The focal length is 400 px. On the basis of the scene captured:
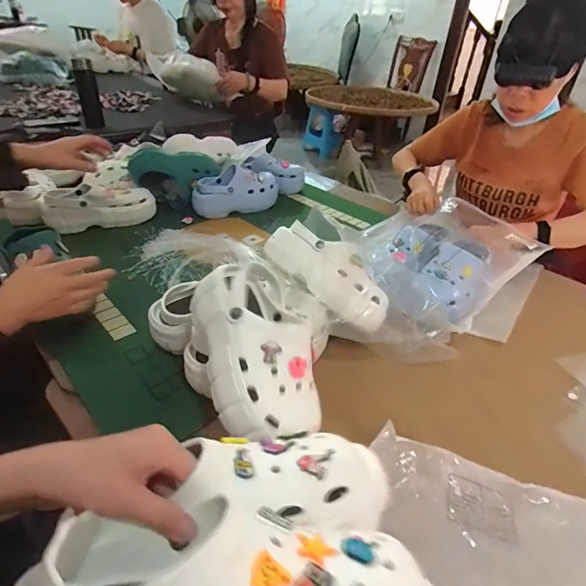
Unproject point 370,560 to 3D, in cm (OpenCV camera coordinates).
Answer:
(4.9, 16.9, 25.2)

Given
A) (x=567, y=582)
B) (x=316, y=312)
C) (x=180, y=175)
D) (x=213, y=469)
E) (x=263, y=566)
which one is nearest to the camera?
(x=263, y=566)

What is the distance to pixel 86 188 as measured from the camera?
38.12 inches

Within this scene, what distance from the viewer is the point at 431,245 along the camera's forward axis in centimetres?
78.3

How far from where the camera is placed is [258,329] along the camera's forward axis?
48.7cm

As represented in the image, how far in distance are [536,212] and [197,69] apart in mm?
1248

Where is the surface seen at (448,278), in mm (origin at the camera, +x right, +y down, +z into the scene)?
(283, -26, 726)

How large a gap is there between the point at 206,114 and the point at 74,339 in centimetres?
132.1

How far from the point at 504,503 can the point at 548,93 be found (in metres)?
0.791

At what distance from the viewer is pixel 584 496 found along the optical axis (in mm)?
484

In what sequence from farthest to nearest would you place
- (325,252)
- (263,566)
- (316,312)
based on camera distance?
(325,252), (316,312), (263,566)

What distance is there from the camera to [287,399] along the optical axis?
46.8 centimetres

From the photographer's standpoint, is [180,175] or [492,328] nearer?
[492,328]

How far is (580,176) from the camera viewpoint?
34.17 inches

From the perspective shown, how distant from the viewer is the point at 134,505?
0.928 feet

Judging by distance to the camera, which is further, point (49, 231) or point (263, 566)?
point (49, 231)

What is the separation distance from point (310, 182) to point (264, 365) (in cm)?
86.7

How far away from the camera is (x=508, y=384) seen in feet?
2.042

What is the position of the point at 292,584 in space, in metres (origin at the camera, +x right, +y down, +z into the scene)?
(0.000, 0.169, 0.231)

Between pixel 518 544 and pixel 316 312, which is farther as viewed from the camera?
pixel 316 312

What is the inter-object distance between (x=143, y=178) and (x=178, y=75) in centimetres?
75.9

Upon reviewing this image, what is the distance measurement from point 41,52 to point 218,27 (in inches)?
30.40

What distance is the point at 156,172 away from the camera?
3.308 ft
